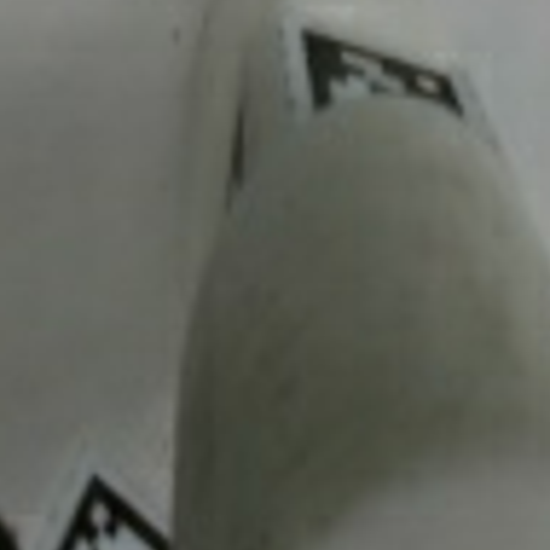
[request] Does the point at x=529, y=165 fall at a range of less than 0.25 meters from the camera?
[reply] yes
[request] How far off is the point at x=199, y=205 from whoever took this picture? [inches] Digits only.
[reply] 5.9
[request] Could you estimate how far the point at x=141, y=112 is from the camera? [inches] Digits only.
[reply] 5.9
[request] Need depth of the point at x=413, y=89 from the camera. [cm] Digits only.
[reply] 10.9
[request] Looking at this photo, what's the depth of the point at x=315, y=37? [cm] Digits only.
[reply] 11.4
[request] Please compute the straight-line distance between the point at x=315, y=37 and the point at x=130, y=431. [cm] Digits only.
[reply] 6.6
